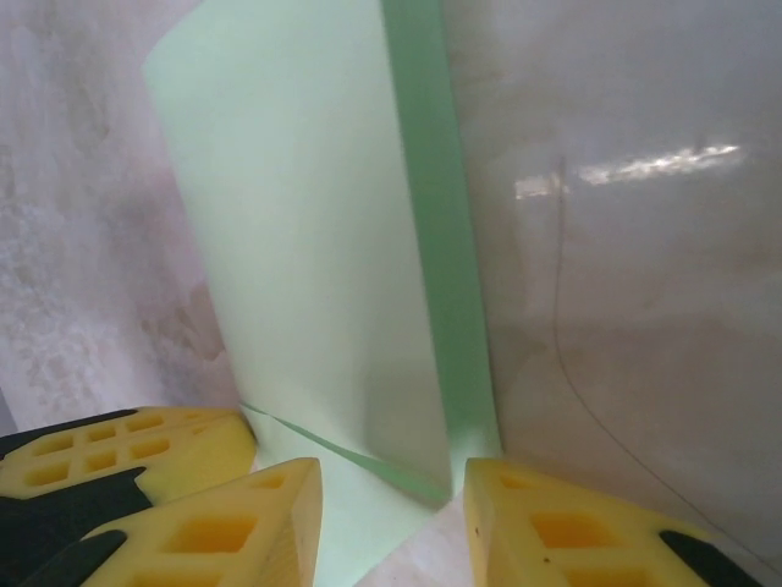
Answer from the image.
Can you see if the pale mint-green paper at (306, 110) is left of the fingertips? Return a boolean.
true
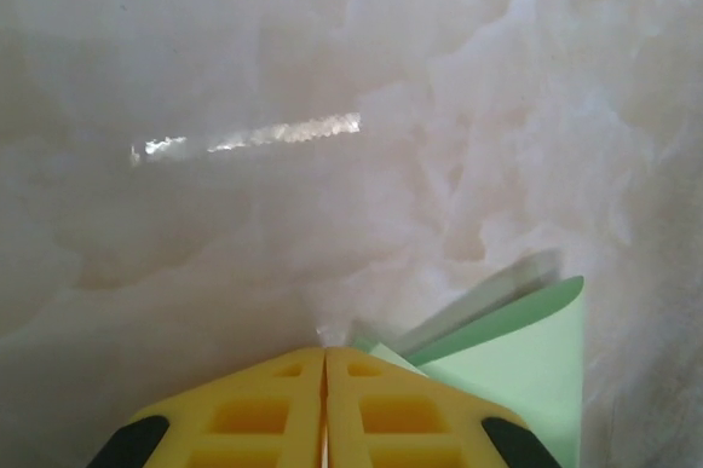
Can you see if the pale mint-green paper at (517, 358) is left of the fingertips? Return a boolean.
false
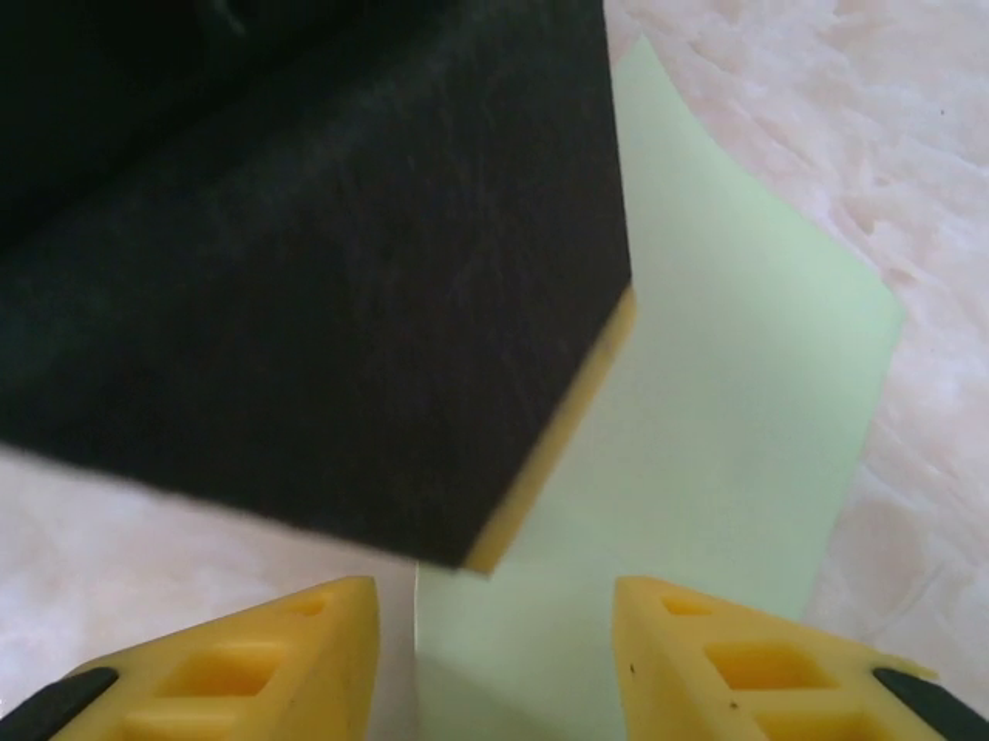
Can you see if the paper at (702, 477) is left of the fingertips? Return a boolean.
false
